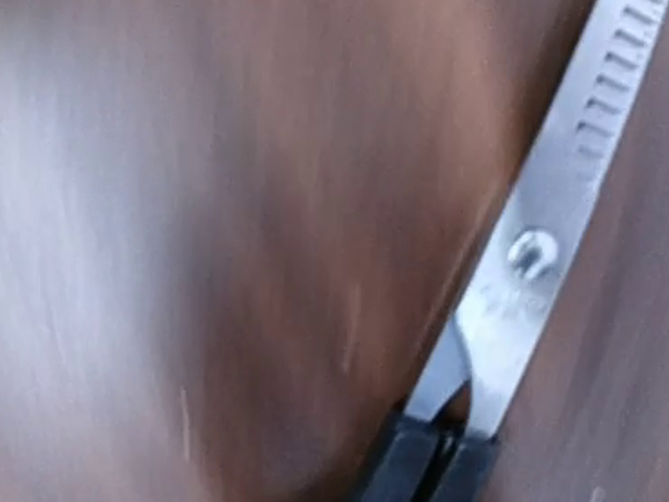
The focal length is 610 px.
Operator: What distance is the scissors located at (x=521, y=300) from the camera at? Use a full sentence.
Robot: The estimated depth of the scissors located at (x=521, y=300) from the camera is 7.1 cm.
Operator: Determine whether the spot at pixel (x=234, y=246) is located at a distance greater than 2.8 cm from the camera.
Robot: yes
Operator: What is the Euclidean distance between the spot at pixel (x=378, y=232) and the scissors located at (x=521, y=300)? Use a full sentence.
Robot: The spot at pixel (x=378, y=232) and the scissors located at (x=521, y=300) sit about 2.0 cm from each other.
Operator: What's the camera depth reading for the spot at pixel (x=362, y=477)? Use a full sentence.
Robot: The scene depth at the spot at pixel (x=362, y=477) is 7.9 cm.
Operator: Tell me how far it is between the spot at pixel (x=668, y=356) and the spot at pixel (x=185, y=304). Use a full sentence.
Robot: From the spot at pixel (x=668, y=356) to the spot at pixel (x=185, y=304) it is 6.5 cm.
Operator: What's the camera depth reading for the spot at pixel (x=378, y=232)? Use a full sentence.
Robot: Along the camera's viewing axis, the spot at pixel (x=378, y=232) is 6.6 cm out.
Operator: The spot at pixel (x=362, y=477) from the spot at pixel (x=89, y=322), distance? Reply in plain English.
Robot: Straight-line distance, the spot at pixel (x=362, y=477) to the spot at pixel (x=89, y=322): 4.1 cm.
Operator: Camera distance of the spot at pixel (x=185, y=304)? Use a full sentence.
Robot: The distance between the lens and the spot at pixel (x=185, y=304) is 6.8 cm.
